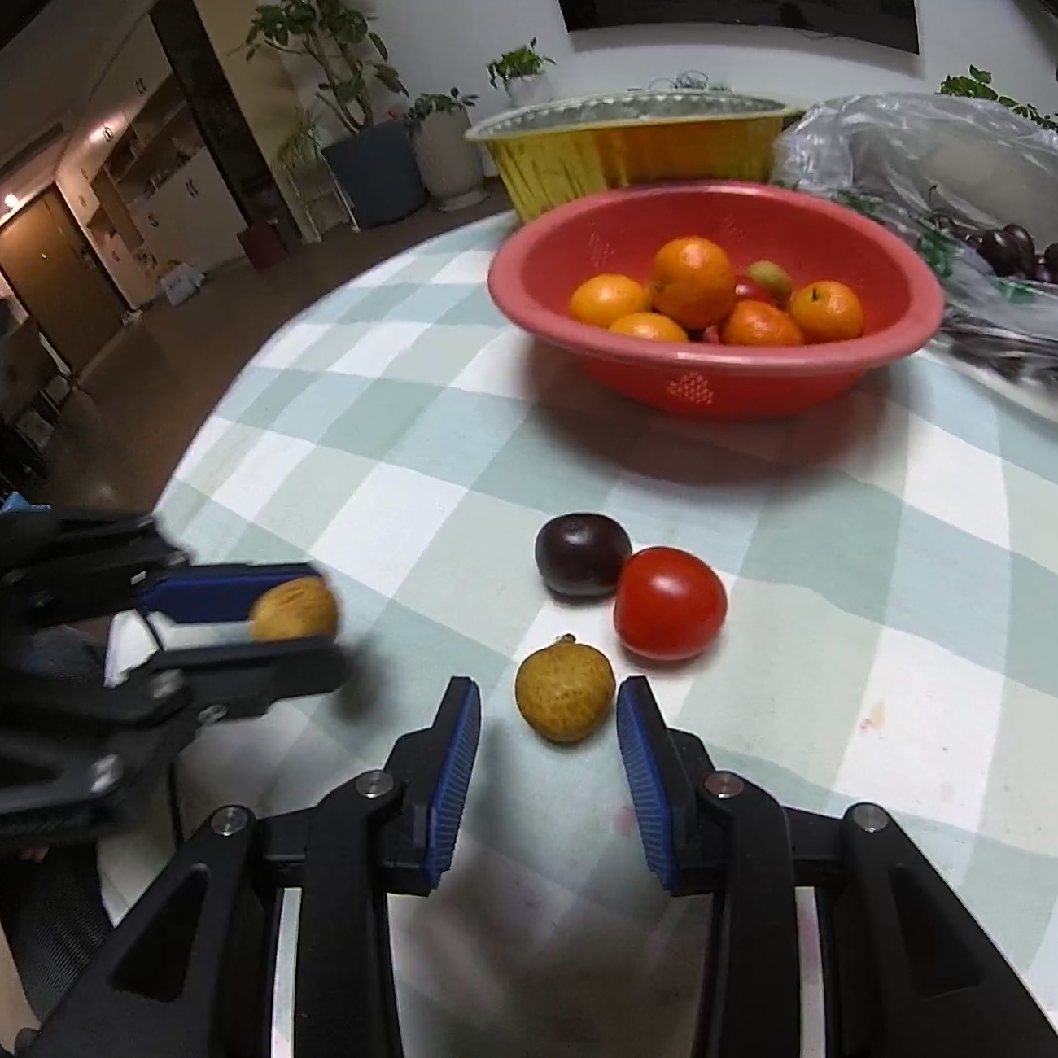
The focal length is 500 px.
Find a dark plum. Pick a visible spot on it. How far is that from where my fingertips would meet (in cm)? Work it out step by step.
Where the fingertips would meet: pixel (550, 703), depth: about 12.9 cm
Dark plum: pixel (581, 556), depth: about 14.5 cm
Ahead = object depth - fingertip depth = 14.5 - 12.9 = 1.6 cm
Right of the fingertips: about 0.9 cm
Down from the fingertips: about -3.9 cm
Straight-line distance = sqrt(ahead^2 + right^2 + down^2) = sqrt(1.6^2 + 0.9^2 + (-3.9)^2) = 4.3 cm
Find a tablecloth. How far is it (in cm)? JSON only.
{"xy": [951, 652], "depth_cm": 12.0}
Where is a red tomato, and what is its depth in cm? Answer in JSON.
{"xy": [671, 603], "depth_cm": 12.6}
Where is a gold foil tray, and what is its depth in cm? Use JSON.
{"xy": [626, 155], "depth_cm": 21.0}
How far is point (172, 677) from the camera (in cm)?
9.2
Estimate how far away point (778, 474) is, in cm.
16.9
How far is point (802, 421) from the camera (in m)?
0.179
